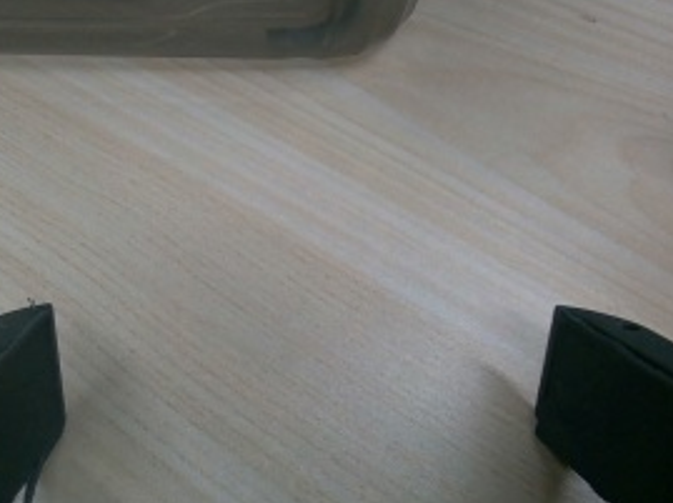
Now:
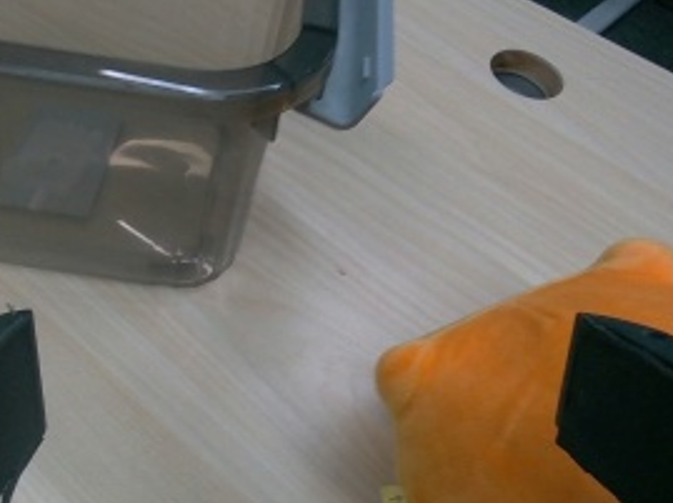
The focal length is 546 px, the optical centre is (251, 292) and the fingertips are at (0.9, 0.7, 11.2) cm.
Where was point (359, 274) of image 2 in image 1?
[617, 17]
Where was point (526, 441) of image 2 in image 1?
out of view
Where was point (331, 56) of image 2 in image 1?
out of view
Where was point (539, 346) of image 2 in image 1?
out of view
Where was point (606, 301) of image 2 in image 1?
out of view
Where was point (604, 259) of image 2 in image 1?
out of view
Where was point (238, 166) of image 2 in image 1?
out of view
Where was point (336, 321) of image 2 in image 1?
[611, 86]
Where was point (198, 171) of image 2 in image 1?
out of view
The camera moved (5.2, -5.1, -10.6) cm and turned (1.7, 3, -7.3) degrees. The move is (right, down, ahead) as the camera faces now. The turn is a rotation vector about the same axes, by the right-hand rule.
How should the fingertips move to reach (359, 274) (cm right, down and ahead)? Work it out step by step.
Match in image 1: (617, 17)
Lens distortion: small
Without the rotation = (617, 17) rotated by (-1.7, -3, 7.3) degrees = (602, 90)
Parallax in x = 602 - 359 = 243 px
Pixels from centre = 602 - 251 = 351 px
Depth = (focal length * move right - pixels from centre * move ahead) / parallax = (546 * 5.2 - 351 * (-10.6)) / 243 = (2839.2 - (-3720.6)) / 243 = 6559.8 / 243 = 27.0 cm
Right of the camera = (x - centre x) * depth / focal length = (359 - 251) * 27.0 / 546 = 5.3 cm
Down from the camera = (y - centre y) * depth / focal length = (274 - 292) * 27.0 / 546 = -0.9 cm
Offset = (right, down, depth) - fingertips = (5.3, -0.9, 27.0) - (0.9, 0.7, 11.2) = (4.4, -1.6, 15.8) cm
Between the fingers? no
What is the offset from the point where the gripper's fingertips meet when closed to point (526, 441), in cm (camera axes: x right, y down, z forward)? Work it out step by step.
Match in image 1: out of view, so can't triangulate
Estimated depth ≈ 14.6 cm
Right of the camera = (x - centre x) * depth / focal length = (526 - 251) * 14.6 / 546 = 7.4 cm
Down from the camera = (y - centre y) * depth / focal length = (441 - 292) * 14.6 / 546 = 4.0 cm
Offset = (right, down, depth) - fingertips = (7.4, 4.0, 14.6) - (0.9, 0.7, 11.2) = (6.5, 3.3, 3.4) cm
Between the fingers? no
